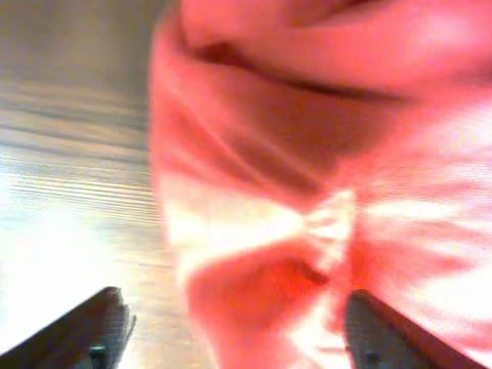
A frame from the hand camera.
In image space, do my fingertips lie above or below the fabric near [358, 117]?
In the picture, the fingertips are below the fabric near [358, 117].
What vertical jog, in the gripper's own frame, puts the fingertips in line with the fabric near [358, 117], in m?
It's 0.033 m up.
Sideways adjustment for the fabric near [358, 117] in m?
0.061 m to the right, approximately.
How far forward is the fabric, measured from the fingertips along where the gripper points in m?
0.091 m or so.
